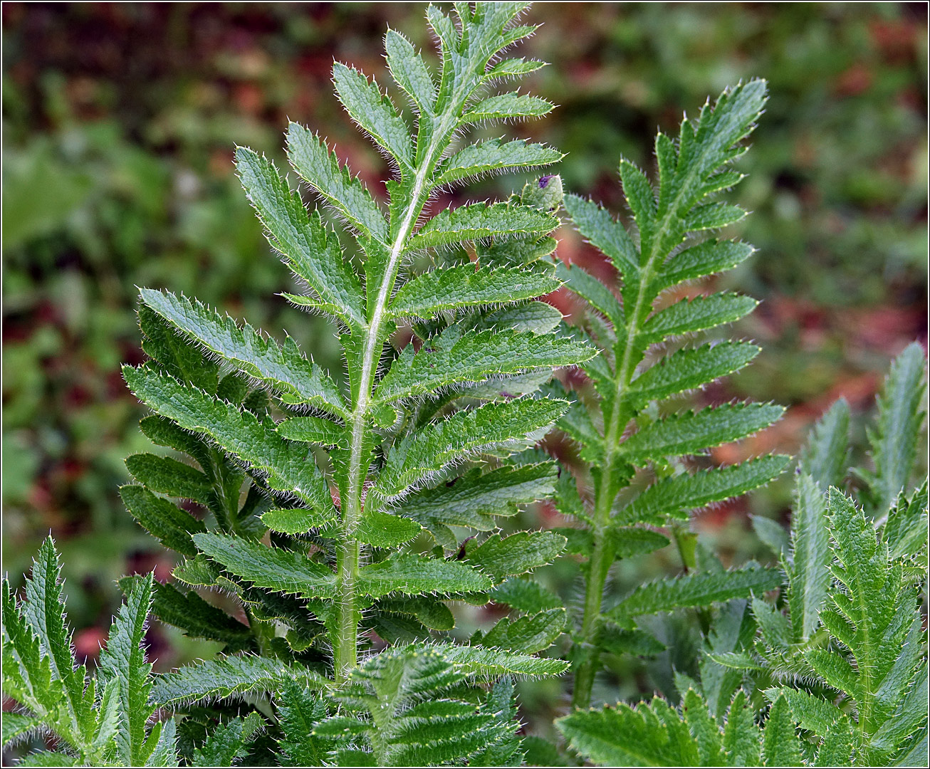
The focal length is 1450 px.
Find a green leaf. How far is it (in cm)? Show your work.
Location: (473, 361)
Edge pixels: (382, 379), (592, 349)
Size in pixels = sqrt((592 - 382)^2 + (379 - 349)^2) = 212 px
Physical size: about 7.3 cm
Depth = focal length * physical size / size in pixels = 1450 * 7.3 / 212 = 49.9 cm
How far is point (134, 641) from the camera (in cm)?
48.3
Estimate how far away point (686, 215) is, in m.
0.583
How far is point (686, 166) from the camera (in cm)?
58.1
